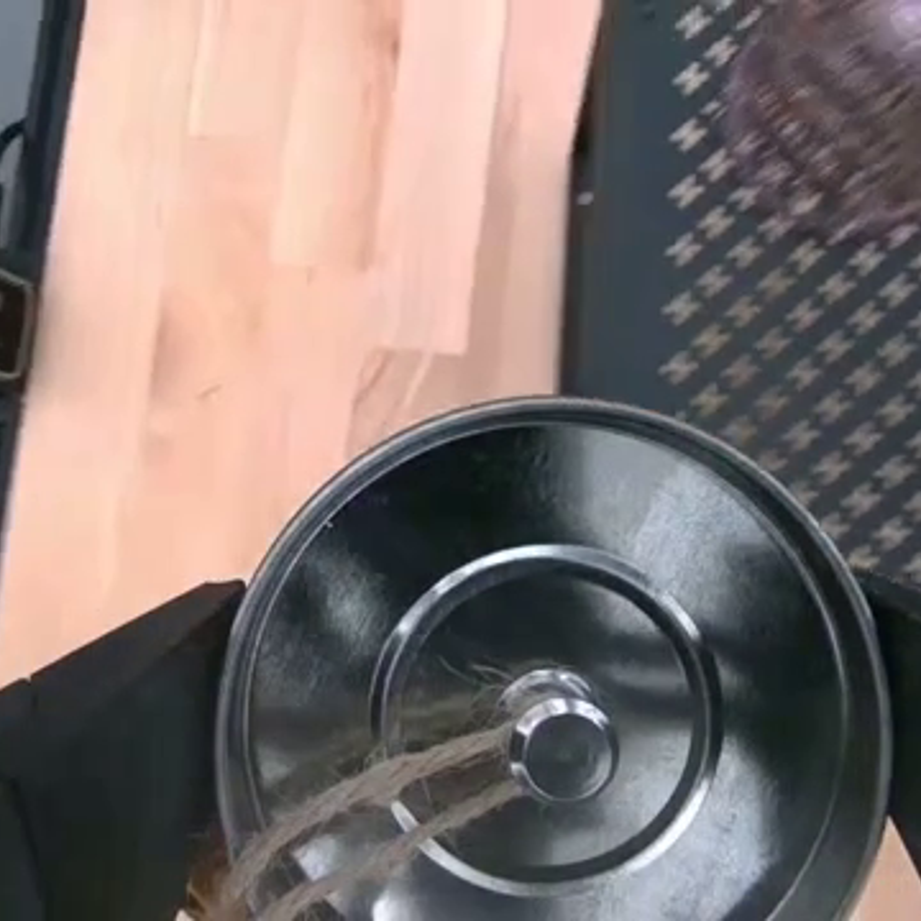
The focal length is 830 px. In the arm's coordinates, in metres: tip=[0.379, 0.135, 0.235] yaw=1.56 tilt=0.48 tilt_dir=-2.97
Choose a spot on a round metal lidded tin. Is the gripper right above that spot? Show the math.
Round metal lidded tin: pixel (546, 669)
Where the gripper would land: (540, 608)
Gap right in the picture ~ 0.001 m
Gap up in the picture ~ -0.006 m
Picture right, in the arm's axes = (cos(yaw), sin(yaw)) = (cos(1.56), sin(1.56)) = (0.011, 1.000)
Picture up, in the arm's axes = (-sin(yaw), cos(yaw)) = (-1.000, 0.011)
Move = gap right * picture right + gap up * picture up = 0.001 * (0.011, 1.000) + (-0.006) * (-1.000, 0.011) = (0.006, 0.001) m
New position = tip + move = (0.379, 0.135) + (0.006, 0.001) = (0.385, 0.136) m
Distance to move = sqrt(0.006**2 + 0.001**2) = 0.006 m
Lined up (within 0.02 m)? 0.006 < 0.02, so yes
